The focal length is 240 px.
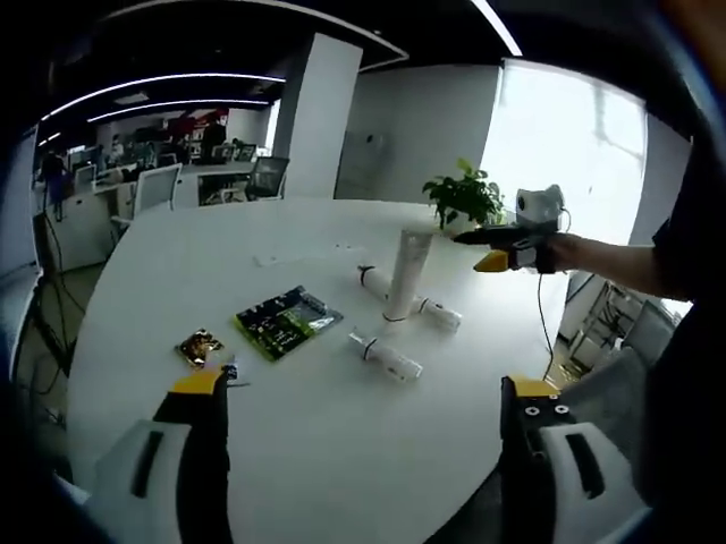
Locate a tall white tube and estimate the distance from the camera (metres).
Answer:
(405, 274), 0.344 metres

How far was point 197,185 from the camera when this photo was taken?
1.712 metres

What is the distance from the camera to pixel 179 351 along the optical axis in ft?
0.831

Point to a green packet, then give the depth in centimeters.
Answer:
[287,321], 37.2 centimeters

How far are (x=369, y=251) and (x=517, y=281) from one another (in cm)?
54.5

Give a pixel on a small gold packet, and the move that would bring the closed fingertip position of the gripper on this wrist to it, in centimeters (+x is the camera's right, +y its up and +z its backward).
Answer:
(201, 347), offset (-24.0, -6.0, -15.1)

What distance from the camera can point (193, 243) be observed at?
1.758ft

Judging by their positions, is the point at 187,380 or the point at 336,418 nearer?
the point at 187,380

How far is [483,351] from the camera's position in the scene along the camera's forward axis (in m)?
0.390

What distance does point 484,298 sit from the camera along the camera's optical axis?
1.889 ft

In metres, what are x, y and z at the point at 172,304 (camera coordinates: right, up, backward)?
(-0.355, -0.059, -0.327)

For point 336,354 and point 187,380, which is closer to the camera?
point 187,380

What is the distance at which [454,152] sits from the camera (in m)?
2.401

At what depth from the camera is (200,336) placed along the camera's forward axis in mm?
293

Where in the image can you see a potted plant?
(458, 198)

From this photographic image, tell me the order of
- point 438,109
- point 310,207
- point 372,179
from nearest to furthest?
point 310,207 < point 438,109 < point 372,179

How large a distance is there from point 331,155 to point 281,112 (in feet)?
3.053

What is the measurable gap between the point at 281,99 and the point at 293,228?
113.14 inches

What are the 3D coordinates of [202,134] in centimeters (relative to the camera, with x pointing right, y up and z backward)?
(-272.7, 227.6, -275.3)

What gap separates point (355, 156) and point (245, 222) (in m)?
3.236

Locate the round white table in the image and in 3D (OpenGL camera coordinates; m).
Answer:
(170, 261), at (-0.481, 0.026, -0.438)

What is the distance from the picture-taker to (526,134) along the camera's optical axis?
5.760 ft
